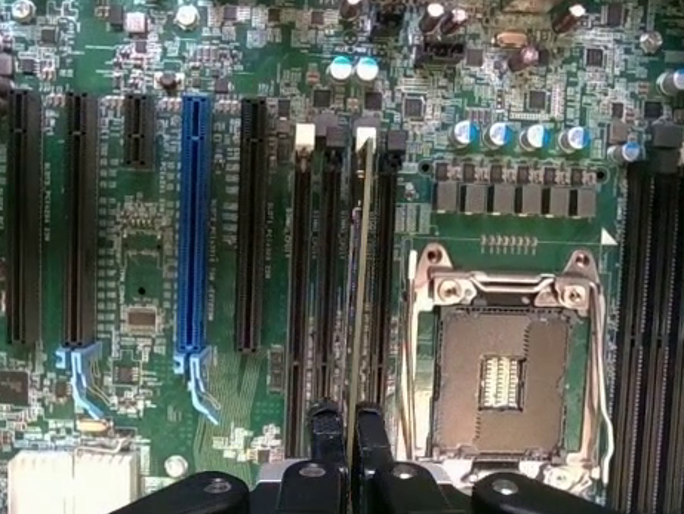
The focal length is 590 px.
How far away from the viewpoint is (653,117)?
225mm

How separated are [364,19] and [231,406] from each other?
0.492ft

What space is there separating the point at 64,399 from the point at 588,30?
23.7cm

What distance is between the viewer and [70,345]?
198mm

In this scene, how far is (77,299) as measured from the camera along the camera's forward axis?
198mm

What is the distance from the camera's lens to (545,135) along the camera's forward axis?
214 mm

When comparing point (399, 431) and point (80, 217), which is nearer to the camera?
point (80, 217)

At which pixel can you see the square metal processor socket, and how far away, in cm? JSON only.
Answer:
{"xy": [498, 374], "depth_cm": 22.2}

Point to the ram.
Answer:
(361,268)

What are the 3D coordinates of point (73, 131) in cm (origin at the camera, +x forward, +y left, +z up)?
(19.4, 9.2, 4.3)

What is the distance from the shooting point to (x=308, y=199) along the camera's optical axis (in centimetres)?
21.0

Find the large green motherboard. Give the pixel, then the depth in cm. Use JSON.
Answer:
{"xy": [136, 285], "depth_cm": 20.9}

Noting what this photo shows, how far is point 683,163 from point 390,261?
0.351 ft

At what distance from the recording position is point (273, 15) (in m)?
0.209

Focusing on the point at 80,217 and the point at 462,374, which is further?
the point at 462,374

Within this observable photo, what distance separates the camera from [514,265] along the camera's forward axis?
0.729 ft

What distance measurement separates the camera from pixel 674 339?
8.95 inches

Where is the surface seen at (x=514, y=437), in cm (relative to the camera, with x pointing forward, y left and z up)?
(22.4, -6.5, -6.8)

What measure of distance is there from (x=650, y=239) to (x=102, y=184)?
204 millimetres
